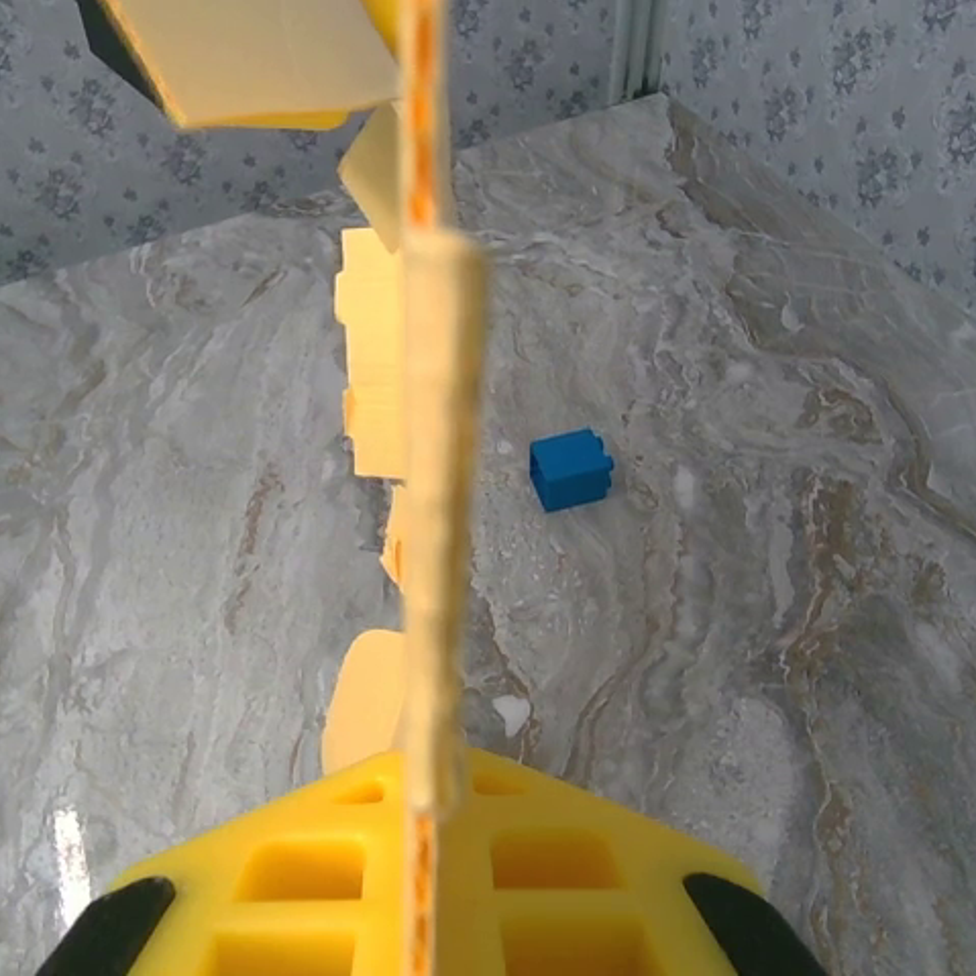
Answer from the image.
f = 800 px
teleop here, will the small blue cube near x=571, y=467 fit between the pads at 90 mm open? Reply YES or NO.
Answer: YES
